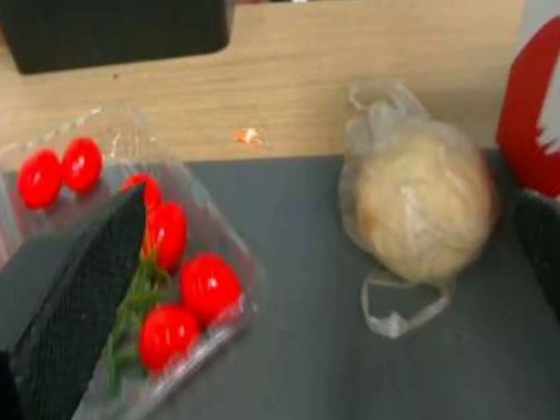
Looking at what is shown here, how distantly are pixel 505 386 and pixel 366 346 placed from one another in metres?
0.067

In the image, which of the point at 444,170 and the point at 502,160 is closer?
the point at 444,170

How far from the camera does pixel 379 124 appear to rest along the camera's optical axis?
0.256 meters

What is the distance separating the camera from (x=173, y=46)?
0.450 meters

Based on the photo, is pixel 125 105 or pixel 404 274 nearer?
pixel 404 274

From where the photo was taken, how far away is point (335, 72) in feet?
1.350

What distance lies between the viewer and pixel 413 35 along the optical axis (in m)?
0.442

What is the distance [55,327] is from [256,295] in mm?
182

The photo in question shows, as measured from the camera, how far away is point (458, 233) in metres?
0.227

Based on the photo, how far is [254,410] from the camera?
218mm

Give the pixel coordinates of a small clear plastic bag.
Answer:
[415,215]

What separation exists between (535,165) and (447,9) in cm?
27.1

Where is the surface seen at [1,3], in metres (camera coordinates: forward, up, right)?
(0.422, 0.151, -0.271)

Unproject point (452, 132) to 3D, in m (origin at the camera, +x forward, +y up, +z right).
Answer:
(0.250, 0.034, 0.100)

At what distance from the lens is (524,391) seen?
0.208 meters

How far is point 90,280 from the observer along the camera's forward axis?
0.299ft

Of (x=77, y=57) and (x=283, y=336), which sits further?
(x=77, y=57)

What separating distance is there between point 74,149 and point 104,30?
0.163 m
